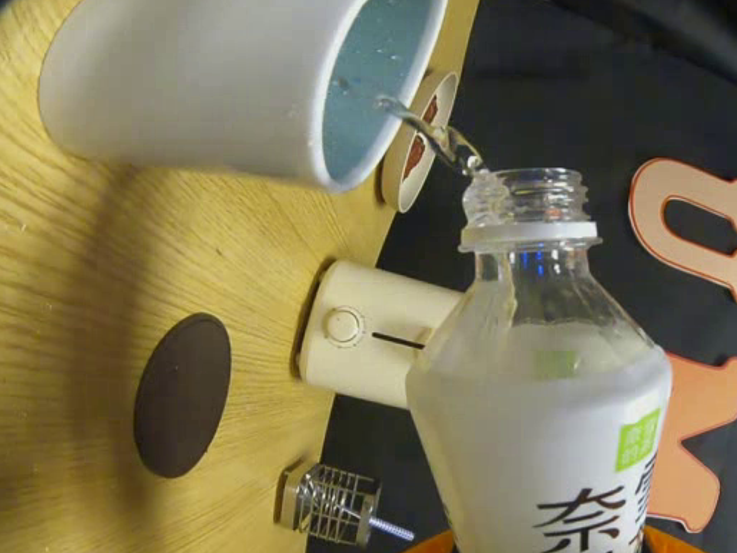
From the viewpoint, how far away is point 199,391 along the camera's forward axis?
0.921ft

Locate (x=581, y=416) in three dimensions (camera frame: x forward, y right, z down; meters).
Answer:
(0.070, 0.035, 0.027)

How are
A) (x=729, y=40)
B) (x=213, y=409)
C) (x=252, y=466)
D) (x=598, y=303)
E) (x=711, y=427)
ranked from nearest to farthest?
(x=598, y=303) → (x=213, y=409) → (x=252, y=466) → (x=711, y=427) → (x=729, y=40)

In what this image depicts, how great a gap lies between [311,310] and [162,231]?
23.3 cm

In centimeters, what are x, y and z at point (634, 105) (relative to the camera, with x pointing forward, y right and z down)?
(78.5, 49.1, -42.1)

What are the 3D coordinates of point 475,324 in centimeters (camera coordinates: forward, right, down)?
(9.1, 2.1, 1.1)

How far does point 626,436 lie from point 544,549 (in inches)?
1.40

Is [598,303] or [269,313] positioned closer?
[598,303]

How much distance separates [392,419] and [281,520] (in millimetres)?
252

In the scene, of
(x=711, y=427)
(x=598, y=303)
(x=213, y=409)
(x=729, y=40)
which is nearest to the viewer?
(x=598, y=303)

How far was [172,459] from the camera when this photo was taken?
0.816 ft

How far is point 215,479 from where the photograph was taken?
0.311 m

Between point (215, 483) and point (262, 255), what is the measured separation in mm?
190

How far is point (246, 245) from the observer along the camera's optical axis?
1.019ft

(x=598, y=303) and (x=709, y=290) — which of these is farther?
(x=709, y=290)

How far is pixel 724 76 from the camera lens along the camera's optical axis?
2.598ft

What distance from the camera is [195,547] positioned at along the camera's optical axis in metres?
0.276

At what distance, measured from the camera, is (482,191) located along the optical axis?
0.095 meters

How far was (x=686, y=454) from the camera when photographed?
57.4 centimetres

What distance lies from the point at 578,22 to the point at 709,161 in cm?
47.2

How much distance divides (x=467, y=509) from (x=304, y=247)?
33.4 cm

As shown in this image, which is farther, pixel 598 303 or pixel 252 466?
pixel 252 466

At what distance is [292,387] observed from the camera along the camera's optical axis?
438 millimetres
